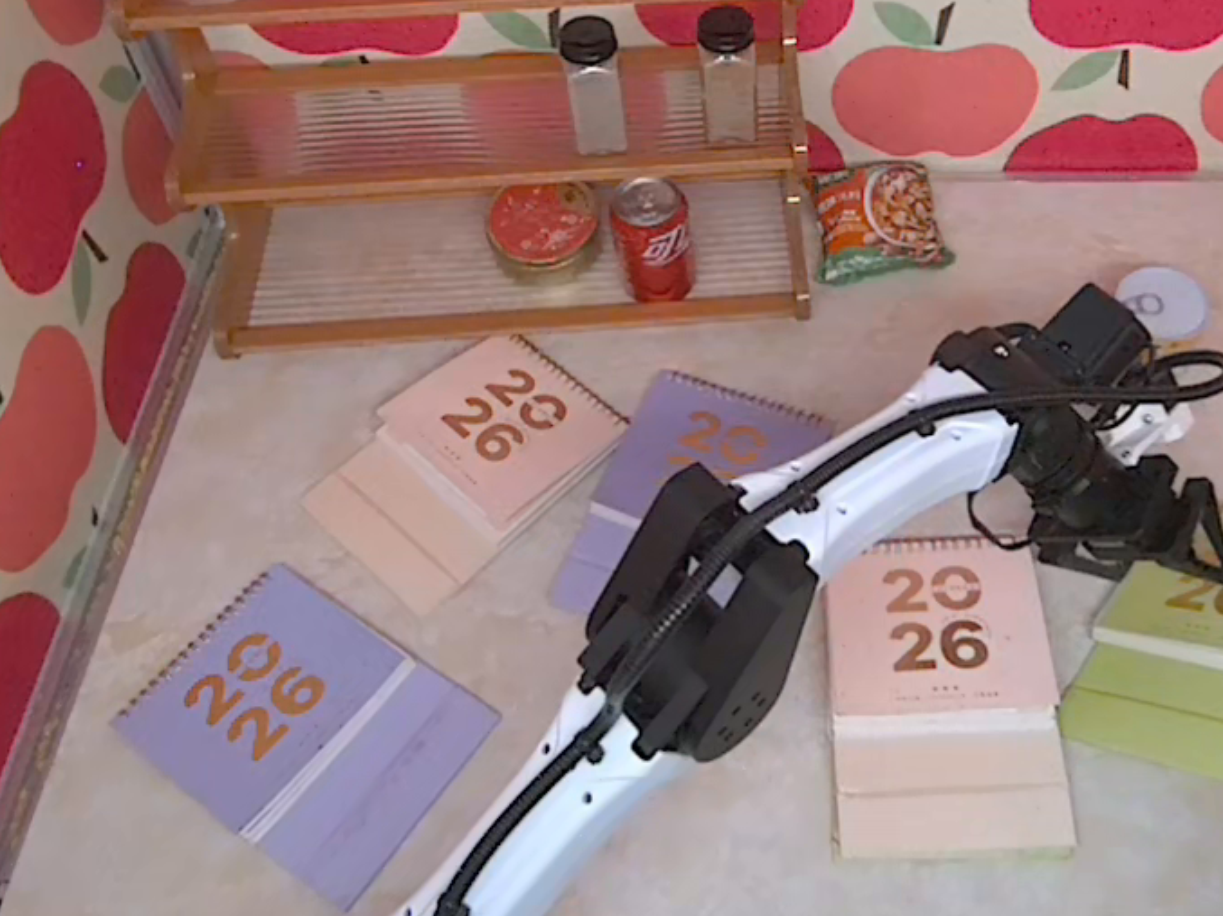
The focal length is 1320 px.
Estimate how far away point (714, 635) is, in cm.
64.2
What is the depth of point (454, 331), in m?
1.122
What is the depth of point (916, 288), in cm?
114.7
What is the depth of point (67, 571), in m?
1.015
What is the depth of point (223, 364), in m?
1.088
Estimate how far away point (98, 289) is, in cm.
104.9
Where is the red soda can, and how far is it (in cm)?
(654, 228), 104.8 cm
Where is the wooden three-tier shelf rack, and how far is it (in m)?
(439, 127), 1.184 m
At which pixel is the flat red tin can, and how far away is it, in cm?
(535, 232), 113.0 cm
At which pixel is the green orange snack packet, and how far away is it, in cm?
(873, 217), 116.8 cm
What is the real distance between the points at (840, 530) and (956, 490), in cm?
10.3
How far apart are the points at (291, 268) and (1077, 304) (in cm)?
70.5
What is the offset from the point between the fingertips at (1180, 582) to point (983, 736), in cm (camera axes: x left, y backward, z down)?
14.6, 5.2, 9.1
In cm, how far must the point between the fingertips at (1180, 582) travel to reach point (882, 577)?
20.9
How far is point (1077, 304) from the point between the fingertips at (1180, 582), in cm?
23.3
